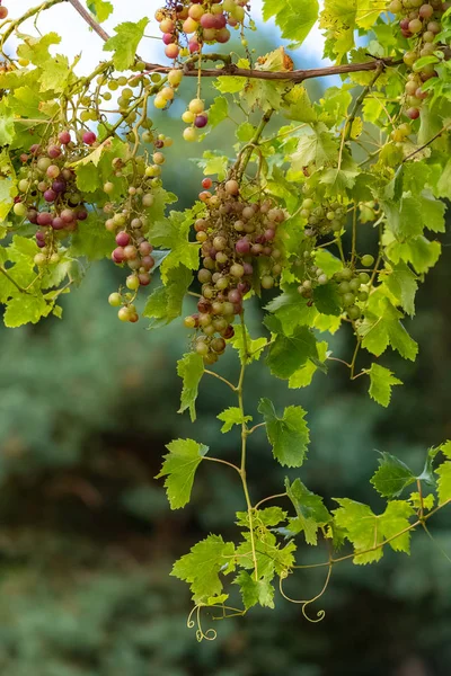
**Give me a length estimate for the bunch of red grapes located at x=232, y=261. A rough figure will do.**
0.2 metres.

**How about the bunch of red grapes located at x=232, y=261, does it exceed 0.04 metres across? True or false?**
True.

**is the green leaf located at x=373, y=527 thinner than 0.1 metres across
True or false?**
True.

